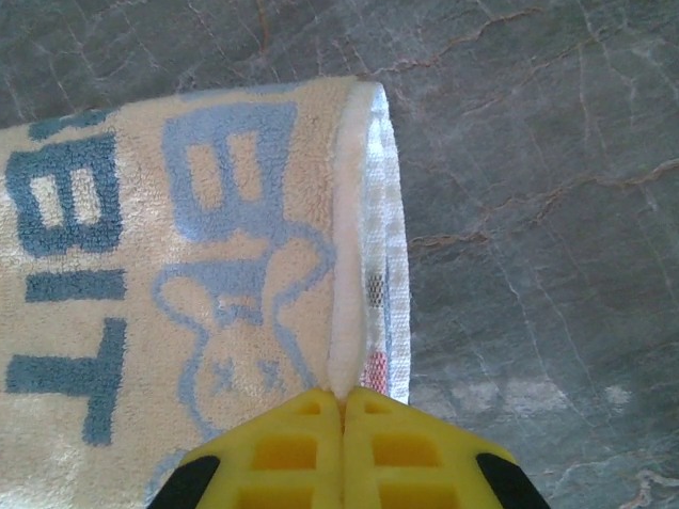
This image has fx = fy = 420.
How far is point <486, 77> from where the picture was taken in cm? Number only.
11.9
What's the camera depth reading for the towel seen at <212, 244> in cm? Number only.
11.5
please estimate depth for point <142, 243>
(in cm) Number only.
12.2
How far are point <419, 202> and point <175, 174> from each other in cm? Number only.
7.2
Distance of point <419, 202> from the lens in cm? Number only.
12.8
Tell me if point <546, 263> is beyond 24 centimetres from the camera. (yes/no)
no
Where along the depth axis is point <30, 308>, counting from the camera in cm? Number only.
13.1
